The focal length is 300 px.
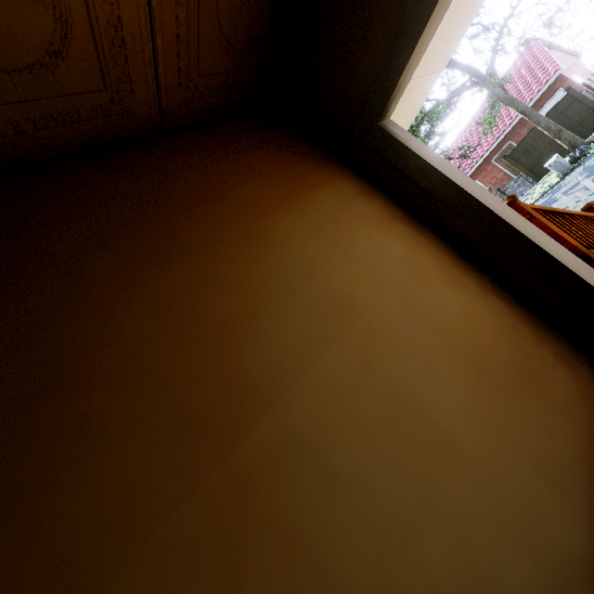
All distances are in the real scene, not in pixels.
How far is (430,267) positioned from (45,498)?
167 centimetres

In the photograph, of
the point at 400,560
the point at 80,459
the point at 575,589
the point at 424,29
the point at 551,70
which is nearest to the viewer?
the point at 80,459

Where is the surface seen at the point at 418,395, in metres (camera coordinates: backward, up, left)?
(-1.14, -0.38, -0.46)

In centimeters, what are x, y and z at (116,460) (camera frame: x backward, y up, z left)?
(-78, -43, 48)

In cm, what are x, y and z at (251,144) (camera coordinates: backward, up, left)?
(-167, 86, 26)

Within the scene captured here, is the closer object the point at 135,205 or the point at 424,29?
the point at 135,205

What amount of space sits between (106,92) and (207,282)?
0.89 metres

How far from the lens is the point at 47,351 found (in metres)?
0.87

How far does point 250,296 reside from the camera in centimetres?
115

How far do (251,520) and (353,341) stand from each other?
668 millimetres

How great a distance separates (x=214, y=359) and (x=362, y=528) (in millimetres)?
667

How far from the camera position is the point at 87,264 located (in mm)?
1038

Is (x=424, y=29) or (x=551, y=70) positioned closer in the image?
(x=424, y=29)

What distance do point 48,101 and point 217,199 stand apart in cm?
67

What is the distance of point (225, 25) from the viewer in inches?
53.9

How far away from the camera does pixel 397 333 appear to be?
1263 millimetres

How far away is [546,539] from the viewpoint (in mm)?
990

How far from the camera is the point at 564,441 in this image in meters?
1.22

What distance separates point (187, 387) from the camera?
92 cm

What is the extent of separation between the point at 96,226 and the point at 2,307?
1.30 feet

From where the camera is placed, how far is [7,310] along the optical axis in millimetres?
894

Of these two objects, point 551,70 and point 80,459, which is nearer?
point 80,459

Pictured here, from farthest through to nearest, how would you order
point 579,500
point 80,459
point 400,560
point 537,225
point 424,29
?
point 537,225 > point 424,29 > point 579,500 > point 400,560 > point 80,459
